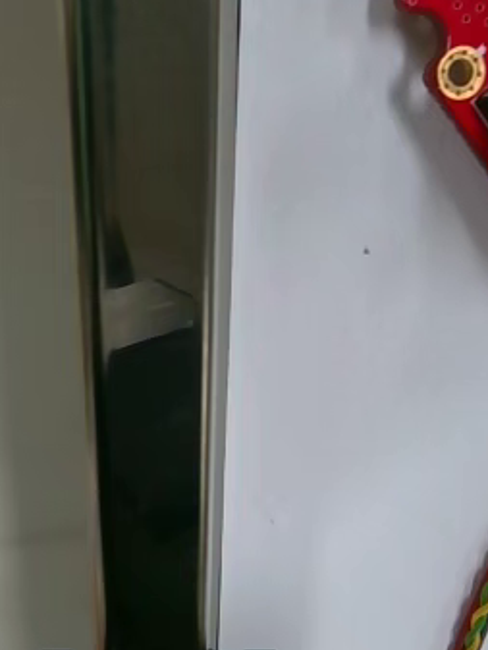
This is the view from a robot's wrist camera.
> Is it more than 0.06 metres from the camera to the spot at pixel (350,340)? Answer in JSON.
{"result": true}
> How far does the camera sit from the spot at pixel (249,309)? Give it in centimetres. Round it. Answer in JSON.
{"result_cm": 12}
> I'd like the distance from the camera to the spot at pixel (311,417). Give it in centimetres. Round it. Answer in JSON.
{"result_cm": 13}
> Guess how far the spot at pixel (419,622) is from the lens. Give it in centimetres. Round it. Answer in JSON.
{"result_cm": 16}
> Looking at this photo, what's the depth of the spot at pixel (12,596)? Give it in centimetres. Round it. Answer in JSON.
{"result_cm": 13}
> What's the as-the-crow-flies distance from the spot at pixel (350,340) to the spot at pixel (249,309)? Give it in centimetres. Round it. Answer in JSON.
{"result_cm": 2}
